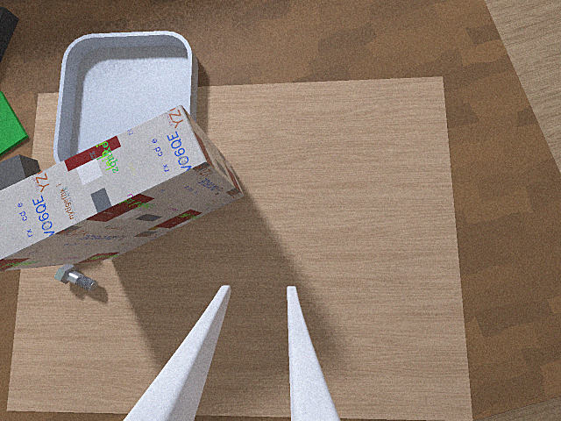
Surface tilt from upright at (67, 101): 1°
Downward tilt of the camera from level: 83°
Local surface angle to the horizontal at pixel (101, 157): 0°
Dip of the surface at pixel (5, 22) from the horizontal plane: 90°
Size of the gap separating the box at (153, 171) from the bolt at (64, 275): 0.9 inches
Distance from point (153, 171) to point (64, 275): 8.2 inches
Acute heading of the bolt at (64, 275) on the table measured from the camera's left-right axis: 23°
